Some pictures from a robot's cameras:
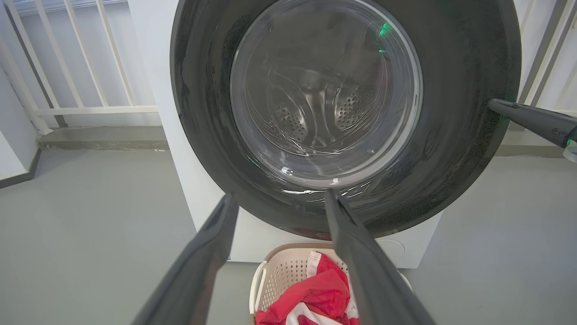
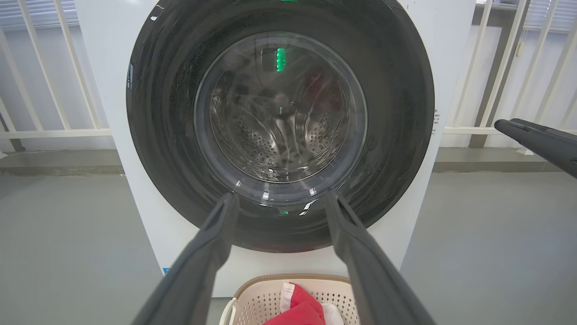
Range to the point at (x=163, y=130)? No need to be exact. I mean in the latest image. approx. 33 centimetres
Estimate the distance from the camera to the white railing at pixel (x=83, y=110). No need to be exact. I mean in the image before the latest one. approx. 116 centimetres
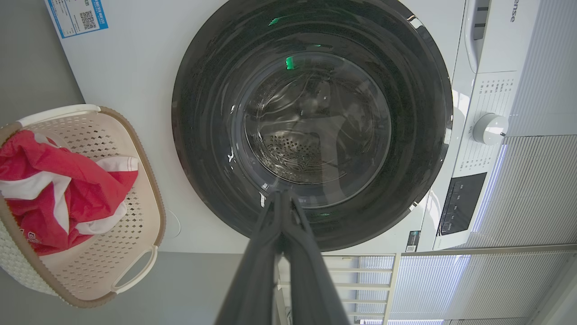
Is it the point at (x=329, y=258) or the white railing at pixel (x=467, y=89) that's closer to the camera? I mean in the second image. the point at (x=329, y=258)
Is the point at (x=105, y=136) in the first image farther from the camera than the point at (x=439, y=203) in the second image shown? yes
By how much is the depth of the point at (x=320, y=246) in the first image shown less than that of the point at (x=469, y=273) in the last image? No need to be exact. 115 centimetres
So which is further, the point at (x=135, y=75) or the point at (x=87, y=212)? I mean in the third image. the point at (x=135, y=75)
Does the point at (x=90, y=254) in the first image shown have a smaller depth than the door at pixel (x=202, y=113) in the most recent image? no
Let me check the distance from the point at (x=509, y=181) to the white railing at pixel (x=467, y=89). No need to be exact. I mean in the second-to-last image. approx. 51 centimetres
